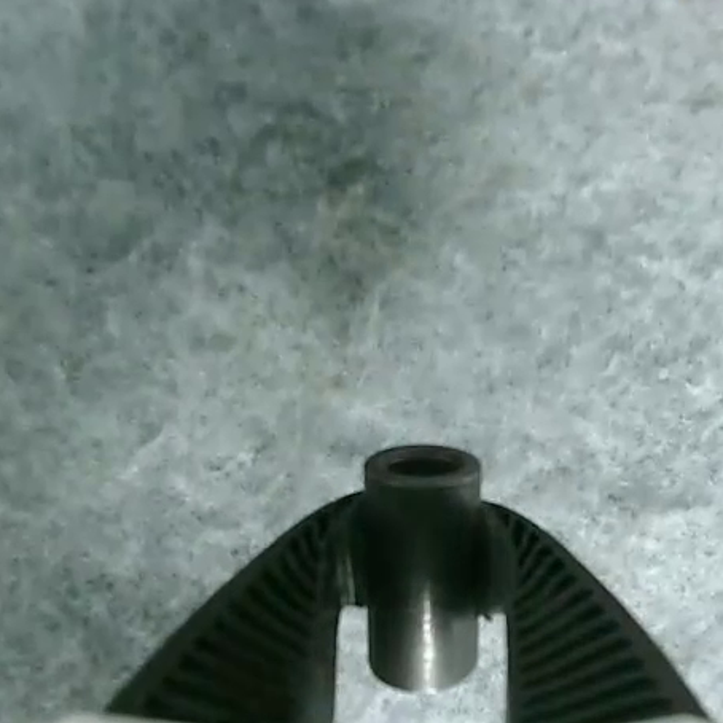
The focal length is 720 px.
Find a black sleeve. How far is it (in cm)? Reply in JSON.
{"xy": [422, 605], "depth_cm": 11.4}
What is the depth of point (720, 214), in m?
0.202
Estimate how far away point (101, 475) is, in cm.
18.6
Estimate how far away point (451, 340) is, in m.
0.194
